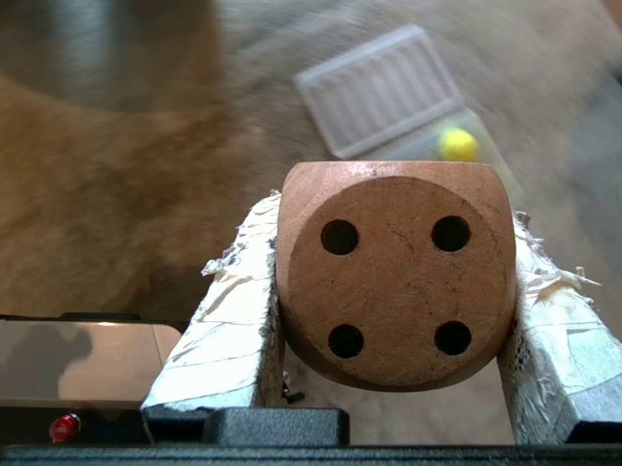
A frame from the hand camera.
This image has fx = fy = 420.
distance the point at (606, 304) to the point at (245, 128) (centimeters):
73.3
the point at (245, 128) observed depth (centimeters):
80.3
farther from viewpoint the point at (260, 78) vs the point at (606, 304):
point at (260, 78)
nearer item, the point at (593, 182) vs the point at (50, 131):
point at (593, 182)
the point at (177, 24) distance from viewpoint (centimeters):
85.6
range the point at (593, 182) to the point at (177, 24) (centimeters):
86.2
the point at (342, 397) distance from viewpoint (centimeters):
70.2
